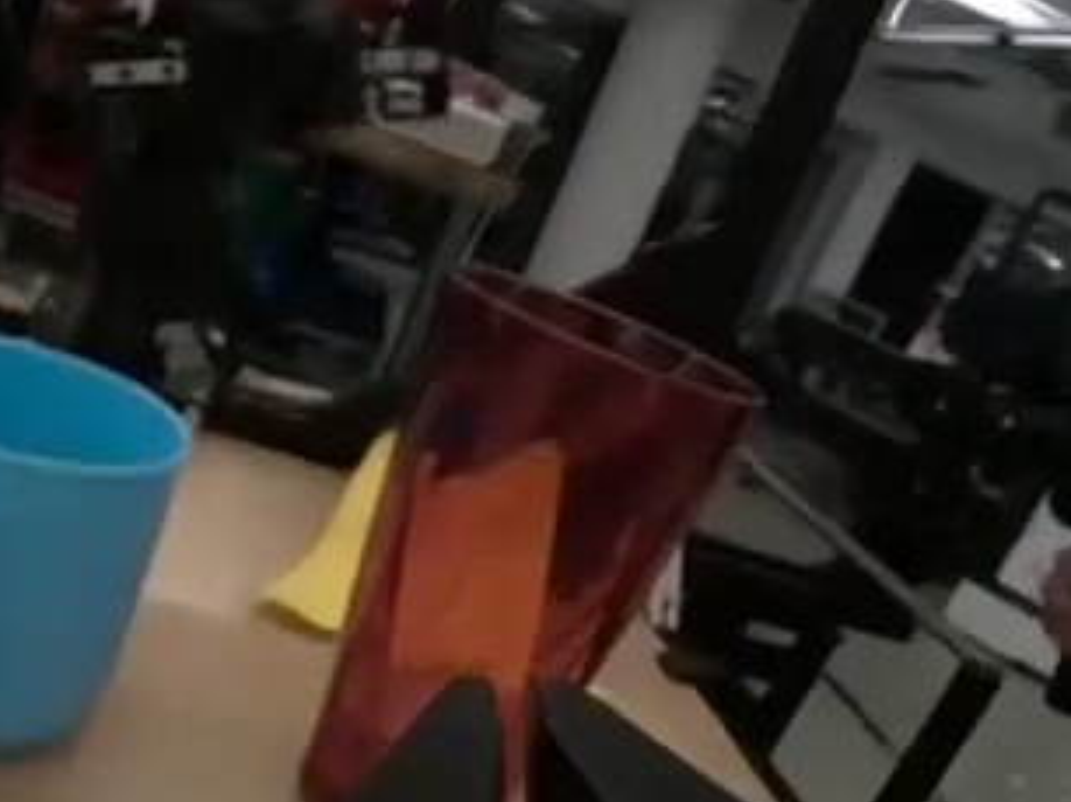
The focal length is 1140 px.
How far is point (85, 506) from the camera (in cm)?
26.5
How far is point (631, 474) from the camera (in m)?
0.265
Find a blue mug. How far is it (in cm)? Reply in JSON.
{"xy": [40, 488], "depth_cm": 25.7}
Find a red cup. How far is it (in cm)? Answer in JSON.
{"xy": [575, 418], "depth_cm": 26.0}
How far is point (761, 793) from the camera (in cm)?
57.0
